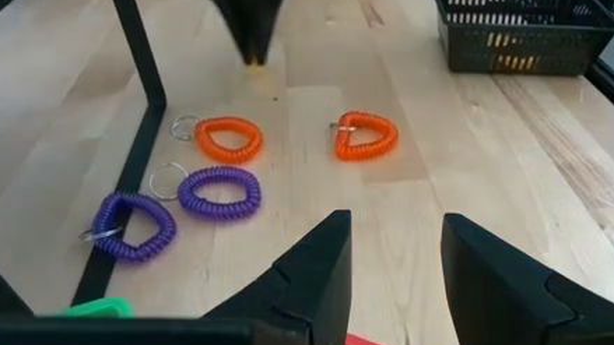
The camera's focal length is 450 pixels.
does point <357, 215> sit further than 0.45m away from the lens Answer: no
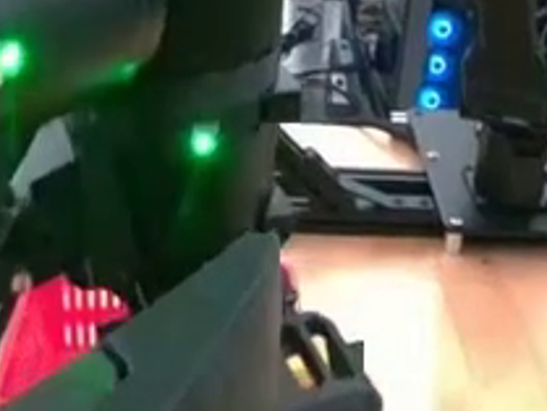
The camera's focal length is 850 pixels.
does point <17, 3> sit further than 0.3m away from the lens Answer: no
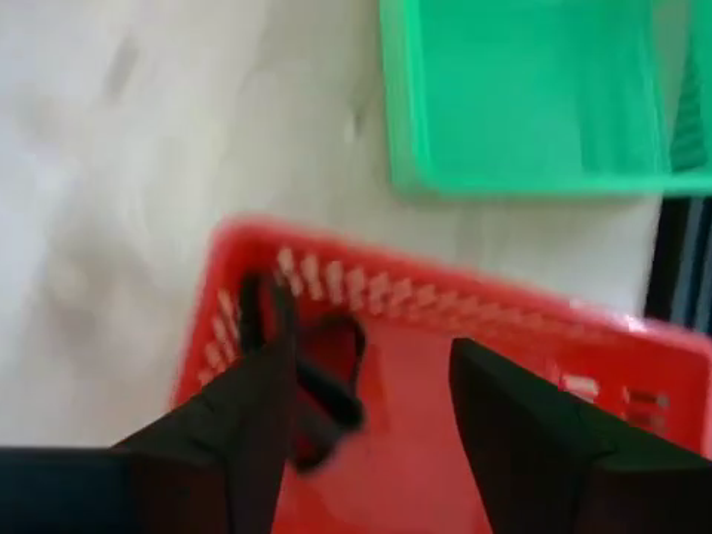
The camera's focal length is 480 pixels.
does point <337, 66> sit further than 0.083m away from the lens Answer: yes
